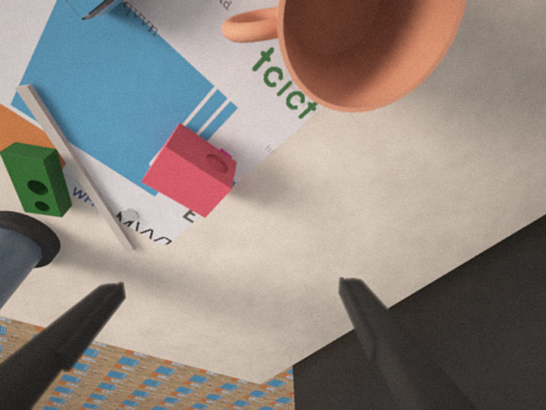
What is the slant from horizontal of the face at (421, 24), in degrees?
~88 deg
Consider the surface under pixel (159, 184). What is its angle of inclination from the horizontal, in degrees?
~0 deg
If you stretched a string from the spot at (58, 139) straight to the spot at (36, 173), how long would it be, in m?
~0.044 m
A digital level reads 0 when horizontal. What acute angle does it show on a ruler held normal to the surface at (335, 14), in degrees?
~90 deg
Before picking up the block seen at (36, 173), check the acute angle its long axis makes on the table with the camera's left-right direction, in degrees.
~78 deg
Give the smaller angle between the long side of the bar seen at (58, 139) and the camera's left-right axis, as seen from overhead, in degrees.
~82 deg
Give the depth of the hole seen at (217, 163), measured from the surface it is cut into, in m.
~0.005 m
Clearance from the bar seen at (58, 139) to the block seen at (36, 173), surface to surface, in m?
~0.006 m
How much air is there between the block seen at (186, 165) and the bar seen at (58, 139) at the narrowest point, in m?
~0.086 m
